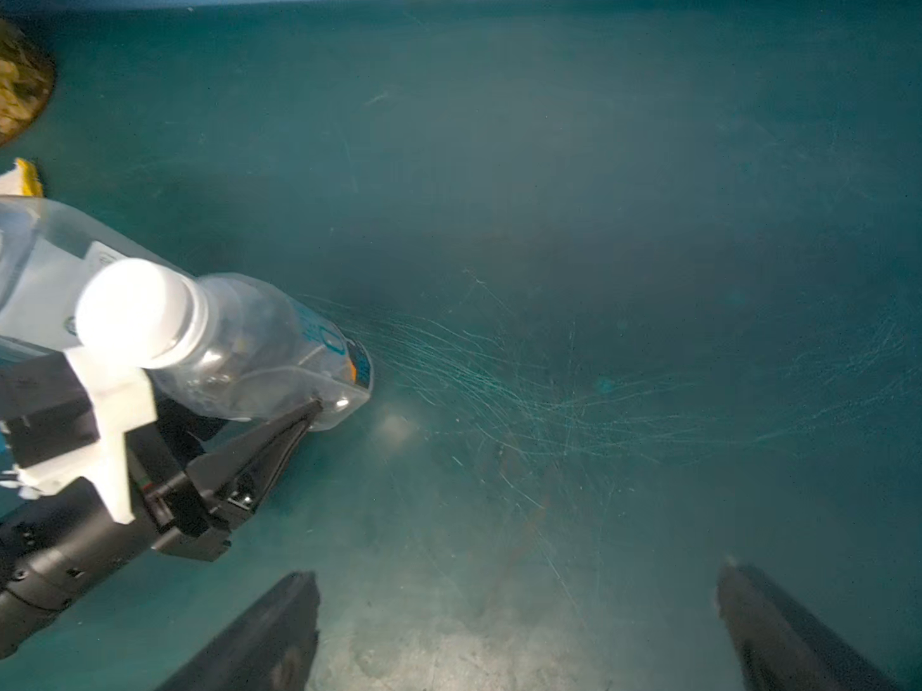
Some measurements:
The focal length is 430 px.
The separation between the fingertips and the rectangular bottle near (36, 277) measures 12.6in.
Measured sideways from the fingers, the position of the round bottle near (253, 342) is 5.1in left.
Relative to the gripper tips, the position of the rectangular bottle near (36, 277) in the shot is higher.
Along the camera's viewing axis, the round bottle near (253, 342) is 8.3in out.
